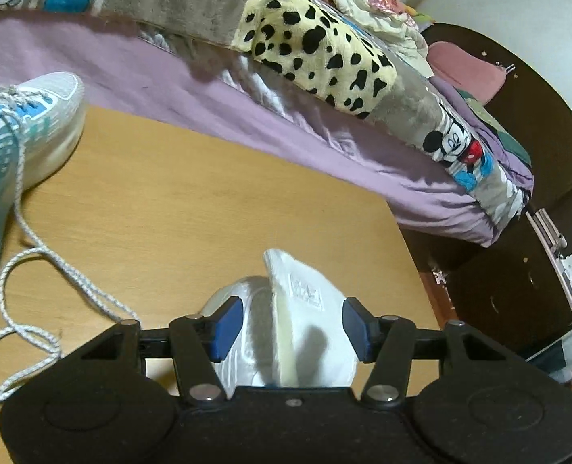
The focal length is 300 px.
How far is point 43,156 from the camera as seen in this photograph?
0.580ft

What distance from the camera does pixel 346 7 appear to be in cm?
97.2

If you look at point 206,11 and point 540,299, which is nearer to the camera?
point 206,11

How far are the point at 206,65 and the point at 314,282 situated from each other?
0.326 m

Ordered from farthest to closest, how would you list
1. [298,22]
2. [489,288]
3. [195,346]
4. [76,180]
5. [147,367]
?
[489,288], [298,22], [76,180], [147,367], [195,346]

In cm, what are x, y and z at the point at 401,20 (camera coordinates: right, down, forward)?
(50.5, -94.6, 101.5)

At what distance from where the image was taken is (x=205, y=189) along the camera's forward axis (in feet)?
0.999

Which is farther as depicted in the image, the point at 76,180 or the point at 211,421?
the point at 76,180

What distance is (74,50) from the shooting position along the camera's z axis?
253mm

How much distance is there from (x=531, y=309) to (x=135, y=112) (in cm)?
127.9

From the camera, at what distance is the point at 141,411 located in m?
0.048

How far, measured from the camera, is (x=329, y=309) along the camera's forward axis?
0.189 meters

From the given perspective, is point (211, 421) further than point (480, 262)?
No

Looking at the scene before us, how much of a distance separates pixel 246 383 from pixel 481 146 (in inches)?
32.95

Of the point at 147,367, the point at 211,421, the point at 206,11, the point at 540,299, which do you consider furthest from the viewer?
the point at 540,299

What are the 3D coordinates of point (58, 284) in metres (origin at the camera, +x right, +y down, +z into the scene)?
(-0.163, 0.037, 0.166)

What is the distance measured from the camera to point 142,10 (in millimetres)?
257

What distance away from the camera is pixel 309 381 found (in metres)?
0.147

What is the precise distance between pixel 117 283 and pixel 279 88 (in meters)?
0.359

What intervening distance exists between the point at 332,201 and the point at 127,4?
1.286ft

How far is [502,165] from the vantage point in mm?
845

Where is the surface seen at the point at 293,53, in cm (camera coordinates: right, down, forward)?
(1.0, -25.8, 37.8)

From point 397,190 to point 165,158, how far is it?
1.727 ft
